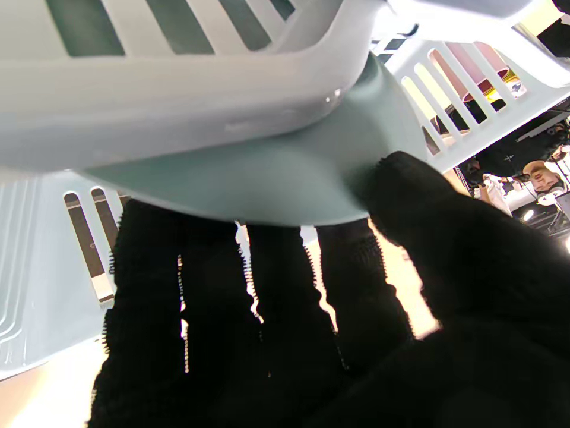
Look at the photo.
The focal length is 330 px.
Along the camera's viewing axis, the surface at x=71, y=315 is 0.26 m out.
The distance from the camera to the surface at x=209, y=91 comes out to 0.07 m.
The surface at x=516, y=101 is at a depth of 0.30 m.
